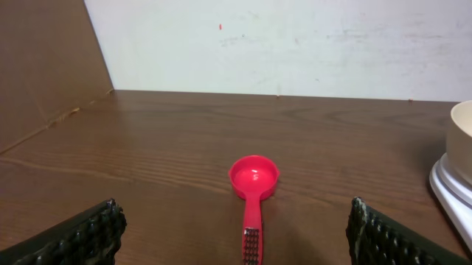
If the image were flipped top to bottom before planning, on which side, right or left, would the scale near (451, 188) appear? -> Right
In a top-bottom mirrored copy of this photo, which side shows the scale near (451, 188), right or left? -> Right
